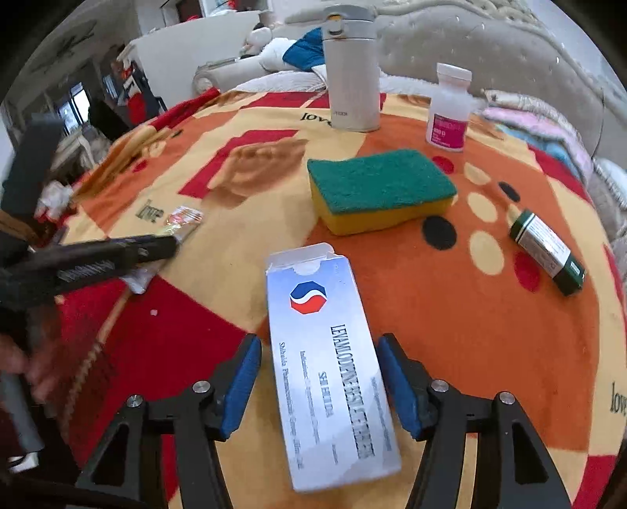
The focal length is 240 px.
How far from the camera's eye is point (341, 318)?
10.8 cm

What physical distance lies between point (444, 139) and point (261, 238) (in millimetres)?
229

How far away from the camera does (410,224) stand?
161 mm

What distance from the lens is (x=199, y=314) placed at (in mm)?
140

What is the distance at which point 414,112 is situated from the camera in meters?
0.286

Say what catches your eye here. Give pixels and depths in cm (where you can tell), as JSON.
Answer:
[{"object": "small dark green box", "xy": [546, 252]}, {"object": "white pill bottle", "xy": [449, 107], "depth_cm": 18.2}, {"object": "empty white-and-blue tablet box", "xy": [329, 368], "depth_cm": 9.6}, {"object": "green-and-yellow sponge", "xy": [378, 193], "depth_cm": 14.5}, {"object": "white thermos", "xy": [352, 66]}, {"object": "bed headboard", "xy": [489, 51]}]

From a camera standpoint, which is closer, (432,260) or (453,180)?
(432,260)

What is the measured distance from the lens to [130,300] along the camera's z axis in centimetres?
15.3

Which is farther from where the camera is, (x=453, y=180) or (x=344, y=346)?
(x=453, y=180)

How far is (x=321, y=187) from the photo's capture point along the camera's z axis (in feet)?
0.492

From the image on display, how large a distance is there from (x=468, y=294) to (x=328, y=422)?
10.9 centimetres

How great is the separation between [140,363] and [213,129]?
0.376 meters

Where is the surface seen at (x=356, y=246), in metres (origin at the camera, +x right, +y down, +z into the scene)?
(0.026, -0.020, 0.155)

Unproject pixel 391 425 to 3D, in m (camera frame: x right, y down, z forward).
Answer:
(0.030, 0.058, 0.080)

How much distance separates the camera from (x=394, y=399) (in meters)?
0.087

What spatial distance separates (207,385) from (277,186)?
176 mm

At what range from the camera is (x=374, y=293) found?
0.136m

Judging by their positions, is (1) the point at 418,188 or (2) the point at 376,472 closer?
(2) the point at 376,472
